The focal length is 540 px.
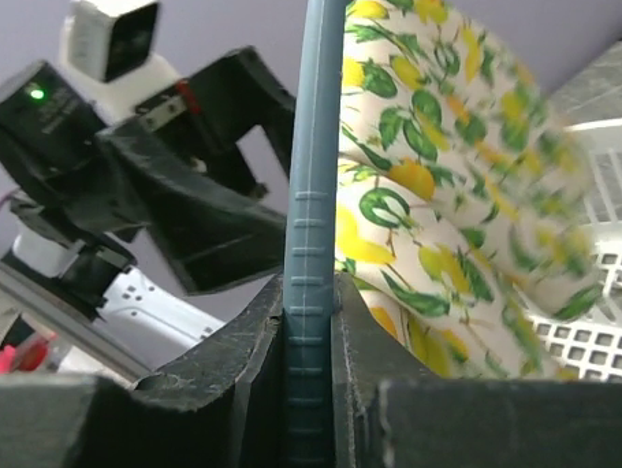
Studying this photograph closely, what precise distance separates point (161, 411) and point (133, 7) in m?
0.28

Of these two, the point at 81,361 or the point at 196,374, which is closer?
the point at 196,374

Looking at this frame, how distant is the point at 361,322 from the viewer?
0.10 metres

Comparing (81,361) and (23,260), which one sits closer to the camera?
(23,260)

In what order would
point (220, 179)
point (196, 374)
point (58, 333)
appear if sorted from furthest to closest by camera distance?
point (58, 333) > point (220, 179) > point (196, 374)

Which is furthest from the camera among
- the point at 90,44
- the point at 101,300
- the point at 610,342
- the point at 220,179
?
the point at 101,300

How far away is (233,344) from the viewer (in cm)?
9.4

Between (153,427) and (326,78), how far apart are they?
0.335 ft

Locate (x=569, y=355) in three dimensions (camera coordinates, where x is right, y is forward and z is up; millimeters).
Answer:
(269, 551, -126)

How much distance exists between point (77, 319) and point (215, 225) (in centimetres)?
64.2

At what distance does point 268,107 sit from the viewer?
0.35 metres

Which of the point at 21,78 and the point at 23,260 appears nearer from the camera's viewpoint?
the point at 21,78

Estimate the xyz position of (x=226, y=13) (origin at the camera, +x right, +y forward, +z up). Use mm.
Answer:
(-112, 706, 293)

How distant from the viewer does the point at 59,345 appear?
1056mm

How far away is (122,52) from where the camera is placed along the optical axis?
0.933ft

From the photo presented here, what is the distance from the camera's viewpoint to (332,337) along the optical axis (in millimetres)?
101

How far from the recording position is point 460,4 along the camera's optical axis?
2.588ft

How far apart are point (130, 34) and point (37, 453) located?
286 millimetres

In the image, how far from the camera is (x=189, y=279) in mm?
292

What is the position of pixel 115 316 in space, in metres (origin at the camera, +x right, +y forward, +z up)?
(-0.222, 0.621, -0.094)

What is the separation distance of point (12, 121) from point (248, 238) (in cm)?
15.6

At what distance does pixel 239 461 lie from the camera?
2.63 inches

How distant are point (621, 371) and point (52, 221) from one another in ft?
1.70
